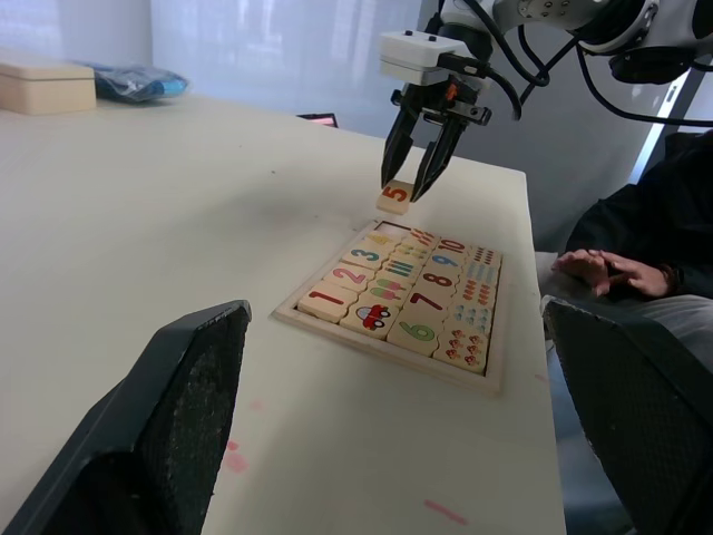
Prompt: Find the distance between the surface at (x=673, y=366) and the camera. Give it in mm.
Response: 65 millimeters

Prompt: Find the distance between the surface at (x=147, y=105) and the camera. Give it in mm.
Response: 728 millimeters

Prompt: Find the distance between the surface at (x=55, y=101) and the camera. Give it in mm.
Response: 566 millimeters

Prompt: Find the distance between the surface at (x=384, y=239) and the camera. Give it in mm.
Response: 375 millimeters

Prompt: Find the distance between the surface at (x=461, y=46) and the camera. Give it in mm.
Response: 344 millimeters

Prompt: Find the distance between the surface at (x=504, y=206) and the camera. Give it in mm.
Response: 543 millimeters

